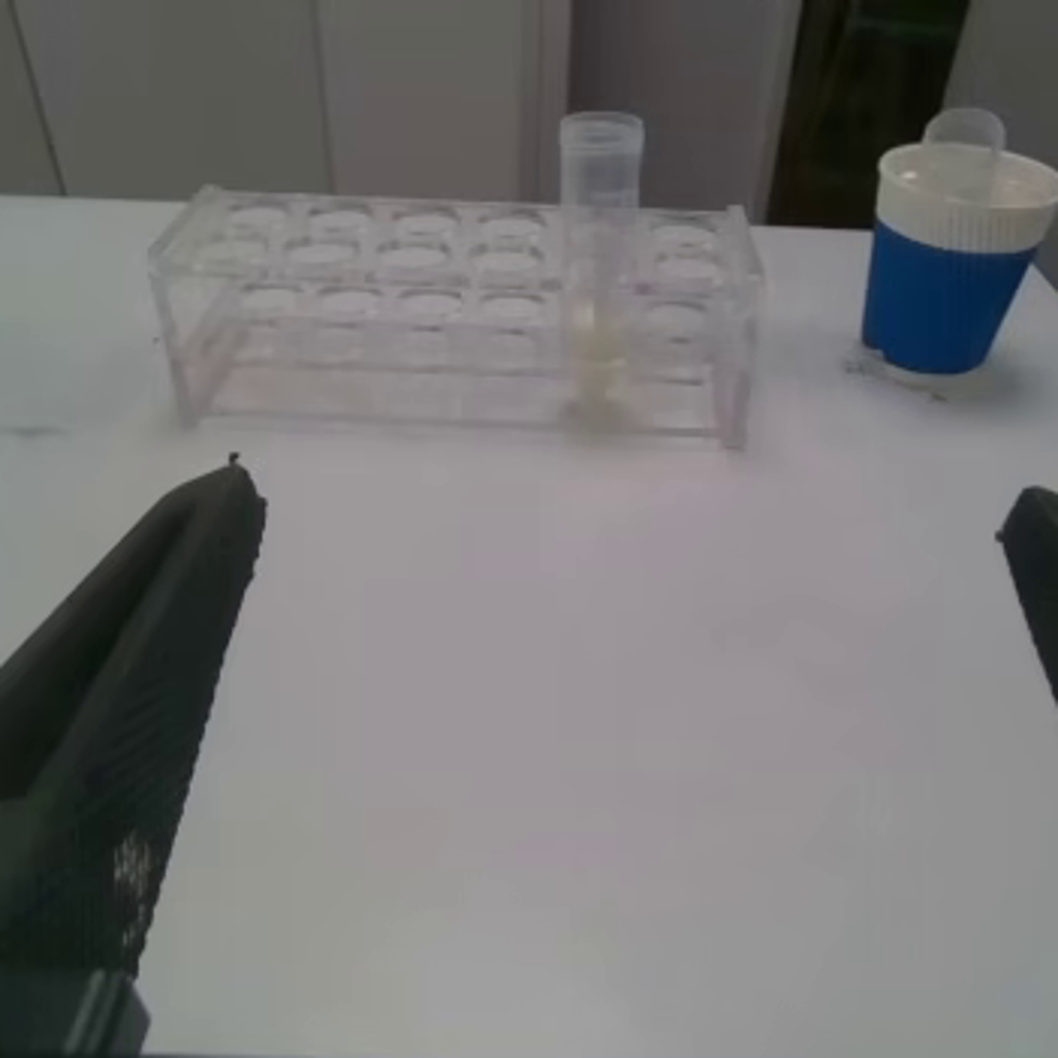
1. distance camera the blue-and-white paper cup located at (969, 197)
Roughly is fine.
The distance between the camera and the blue-and-white paper cup located at (969, 197) comes out to 0.41 m.
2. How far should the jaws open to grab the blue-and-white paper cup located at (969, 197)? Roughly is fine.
Width-wise, the blue-and-white paper cup located at (969, 197) comes in at 0.07 m.
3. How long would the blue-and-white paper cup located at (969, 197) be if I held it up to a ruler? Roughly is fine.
End to end, the blue-and-white paper cup located at (969, 197) spans about 0.10 m.
